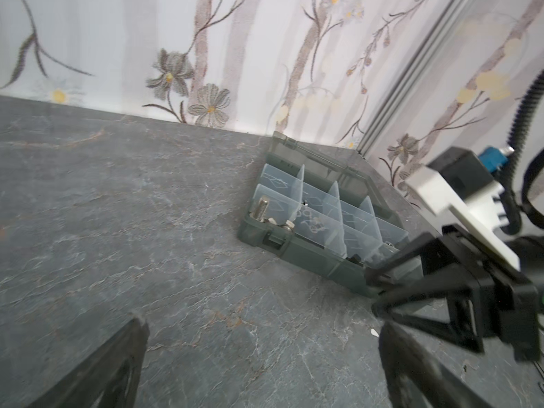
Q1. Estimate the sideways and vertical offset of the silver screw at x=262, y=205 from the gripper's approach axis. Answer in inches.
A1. right 0.1 in, then down 3.1 in

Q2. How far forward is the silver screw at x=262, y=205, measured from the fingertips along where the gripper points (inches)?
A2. 9.3 in

